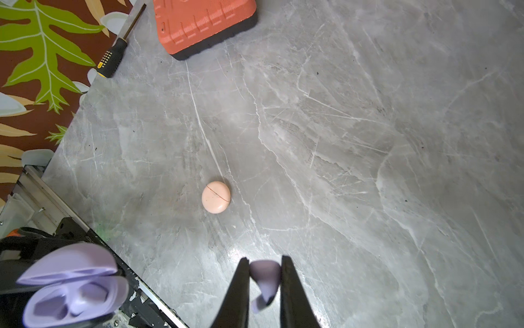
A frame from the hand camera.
To fit around the closed pale pink case, the fingers should spread 5 cm.
